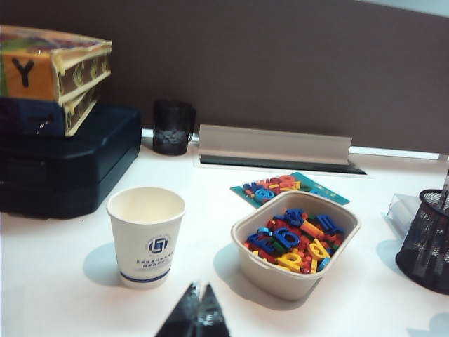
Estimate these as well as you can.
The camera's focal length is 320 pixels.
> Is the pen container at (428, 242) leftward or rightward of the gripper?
I'm going with right.
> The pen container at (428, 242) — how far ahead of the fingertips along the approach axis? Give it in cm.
The pen container at (428, 242): 23.0 cm.
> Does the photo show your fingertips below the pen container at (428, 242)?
Yes.
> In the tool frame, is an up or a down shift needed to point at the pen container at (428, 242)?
It's down.
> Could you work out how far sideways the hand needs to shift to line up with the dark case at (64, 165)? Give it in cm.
Best guess: 19.3 cm left.
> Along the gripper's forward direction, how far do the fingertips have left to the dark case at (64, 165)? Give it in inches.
Close to 10.7 in.
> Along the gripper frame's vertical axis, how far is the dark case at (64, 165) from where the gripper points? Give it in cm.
Move the gripper 10.3 cm down.
